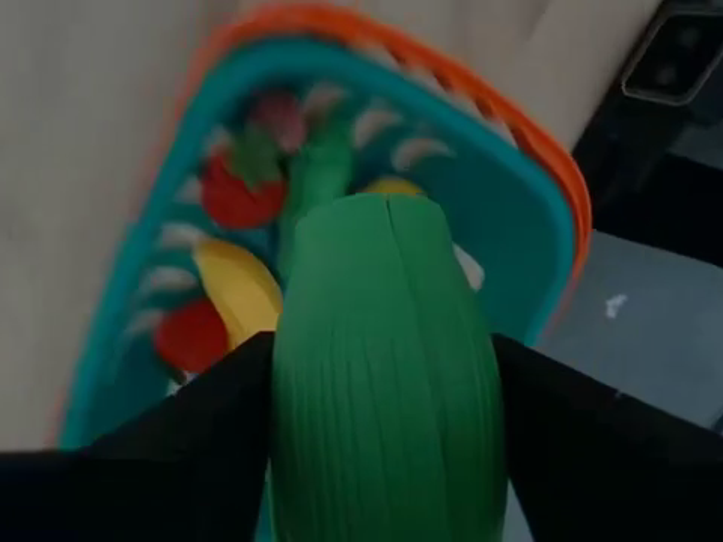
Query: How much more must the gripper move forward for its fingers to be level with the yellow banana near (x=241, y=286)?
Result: 5.1 inches more.
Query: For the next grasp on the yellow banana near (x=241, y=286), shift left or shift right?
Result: Hmm, left.
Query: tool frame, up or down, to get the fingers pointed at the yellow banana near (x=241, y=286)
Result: It's down.
